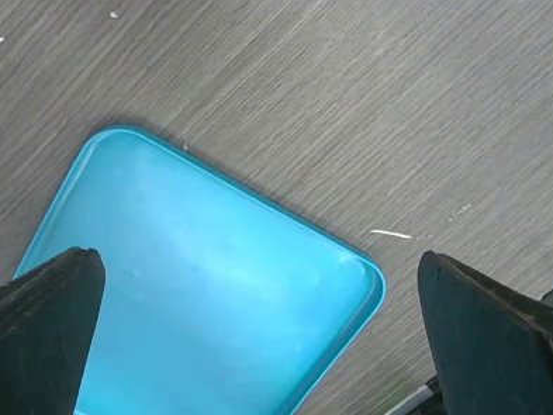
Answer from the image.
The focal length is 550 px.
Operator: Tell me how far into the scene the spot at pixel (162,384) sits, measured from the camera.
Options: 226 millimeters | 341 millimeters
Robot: 341 millimeters
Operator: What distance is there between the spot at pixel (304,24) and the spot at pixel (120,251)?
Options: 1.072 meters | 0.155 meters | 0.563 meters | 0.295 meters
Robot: 0.155 meters
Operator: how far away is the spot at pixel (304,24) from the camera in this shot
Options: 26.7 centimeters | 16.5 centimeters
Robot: 26.7 centimeters
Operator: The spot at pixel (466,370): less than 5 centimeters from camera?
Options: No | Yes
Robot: No
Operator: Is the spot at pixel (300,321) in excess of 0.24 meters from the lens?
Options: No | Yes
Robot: Yes
